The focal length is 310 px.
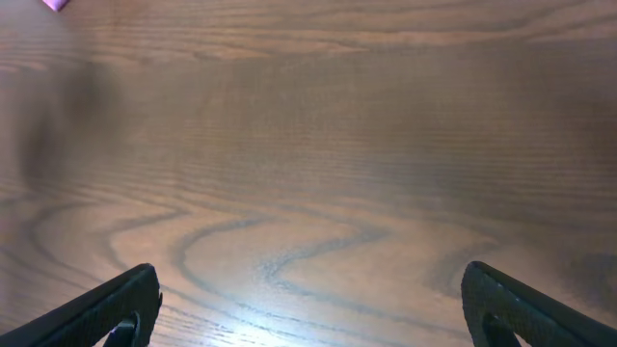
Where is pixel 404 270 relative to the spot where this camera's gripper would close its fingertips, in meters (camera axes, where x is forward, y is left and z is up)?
(0.150, -0.078, -0.042)

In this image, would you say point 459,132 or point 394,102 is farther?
point 394,102

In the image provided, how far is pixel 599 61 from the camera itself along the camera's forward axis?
25.4 cm

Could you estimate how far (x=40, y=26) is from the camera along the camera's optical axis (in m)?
0.475

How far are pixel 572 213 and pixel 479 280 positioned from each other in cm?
20.7

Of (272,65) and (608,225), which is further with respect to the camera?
(272,65)

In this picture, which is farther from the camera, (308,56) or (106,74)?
(106,74)

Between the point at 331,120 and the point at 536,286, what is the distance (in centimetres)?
20.8

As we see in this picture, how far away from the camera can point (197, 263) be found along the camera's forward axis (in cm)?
29.2

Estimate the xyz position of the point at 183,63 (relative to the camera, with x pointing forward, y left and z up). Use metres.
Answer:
(0.374, 0.146, 0.131)

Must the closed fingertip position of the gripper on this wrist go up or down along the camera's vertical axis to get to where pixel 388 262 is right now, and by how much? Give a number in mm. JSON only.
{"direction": "down", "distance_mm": 37}

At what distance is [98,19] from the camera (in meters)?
0.443

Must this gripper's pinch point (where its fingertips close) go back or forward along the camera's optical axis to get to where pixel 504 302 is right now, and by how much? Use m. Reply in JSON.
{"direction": "back", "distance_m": 0.023}

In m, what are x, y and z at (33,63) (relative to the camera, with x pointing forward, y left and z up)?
(0.452, 0.398, 0.159)

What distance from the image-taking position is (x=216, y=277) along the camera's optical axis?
0.928 ft

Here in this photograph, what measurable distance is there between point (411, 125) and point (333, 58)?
10.9 cm

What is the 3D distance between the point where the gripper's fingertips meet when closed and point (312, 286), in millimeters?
175

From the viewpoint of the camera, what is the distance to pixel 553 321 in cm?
6.1

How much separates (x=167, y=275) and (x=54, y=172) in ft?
0.703

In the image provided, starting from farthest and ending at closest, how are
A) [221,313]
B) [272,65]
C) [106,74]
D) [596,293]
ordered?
[106,74], [272,65], [221,313], [596,293]

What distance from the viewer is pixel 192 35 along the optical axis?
0.385 metres

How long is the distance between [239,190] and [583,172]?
28.3 centimetres

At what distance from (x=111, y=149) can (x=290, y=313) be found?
0.278m

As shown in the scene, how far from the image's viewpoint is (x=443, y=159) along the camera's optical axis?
0.862ft

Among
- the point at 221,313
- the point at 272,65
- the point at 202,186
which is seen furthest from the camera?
the point at 272,65

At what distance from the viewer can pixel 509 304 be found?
7.0 cm

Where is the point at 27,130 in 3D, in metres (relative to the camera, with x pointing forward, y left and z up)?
(0.411, 0.369, 0.055)
